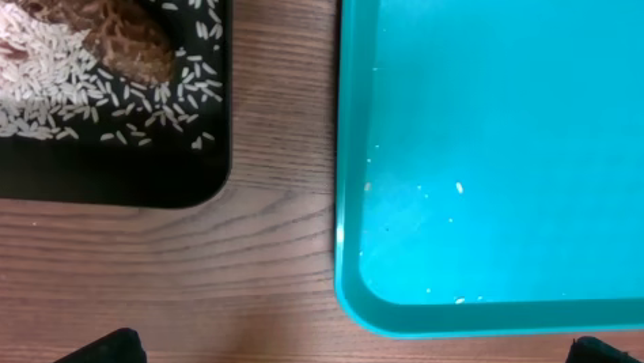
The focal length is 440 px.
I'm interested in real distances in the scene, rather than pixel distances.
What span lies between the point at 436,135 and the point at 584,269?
141 millimetres

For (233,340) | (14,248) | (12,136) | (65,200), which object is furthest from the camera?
(233,340)

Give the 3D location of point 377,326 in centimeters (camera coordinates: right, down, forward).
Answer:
(3.3, 8.6, 25.7)

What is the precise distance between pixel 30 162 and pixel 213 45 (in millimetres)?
100

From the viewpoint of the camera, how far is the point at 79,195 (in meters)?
0.192

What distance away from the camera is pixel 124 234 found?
0.243 metres

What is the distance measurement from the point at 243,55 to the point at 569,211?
0.643ft

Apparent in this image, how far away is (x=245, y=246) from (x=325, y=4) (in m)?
0.134

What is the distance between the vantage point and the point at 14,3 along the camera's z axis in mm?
177

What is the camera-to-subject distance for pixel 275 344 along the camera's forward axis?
0.937ft

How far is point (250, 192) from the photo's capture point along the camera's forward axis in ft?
0.766

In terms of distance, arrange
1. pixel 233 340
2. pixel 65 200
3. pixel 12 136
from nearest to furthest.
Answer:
pixel 65 200, pixel 12 136, pixel 233 340

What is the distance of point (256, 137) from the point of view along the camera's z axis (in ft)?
0.722

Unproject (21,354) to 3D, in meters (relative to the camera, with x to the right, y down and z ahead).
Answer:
(-0.184, 0.106, 0.280)

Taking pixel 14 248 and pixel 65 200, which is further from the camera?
pixel 14 248

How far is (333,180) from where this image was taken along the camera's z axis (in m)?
0.232

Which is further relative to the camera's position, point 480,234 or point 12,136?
point 480,234

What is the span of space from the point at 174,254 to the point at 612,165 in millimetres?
246

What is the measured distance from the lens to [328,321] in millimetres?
278

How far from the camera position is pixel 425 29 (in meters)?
0.196

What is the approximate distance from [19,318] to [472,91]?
28.4 centimetres

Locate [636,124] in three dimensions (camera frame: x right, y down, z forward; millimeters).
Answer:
(165, -30, 219)
